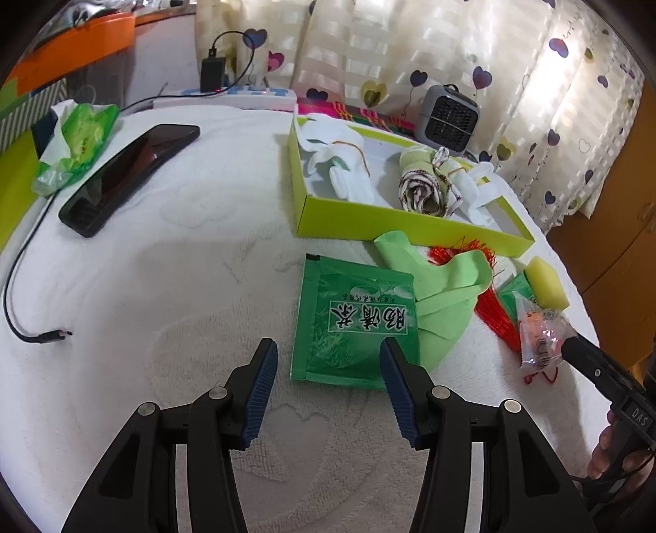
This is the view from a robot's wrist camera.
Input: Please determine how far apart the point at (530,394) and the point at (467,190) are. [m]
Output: 0.212
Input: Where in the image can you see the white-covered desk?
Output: (164,287)
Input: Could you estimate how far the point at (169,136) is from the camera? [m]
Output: 0.197
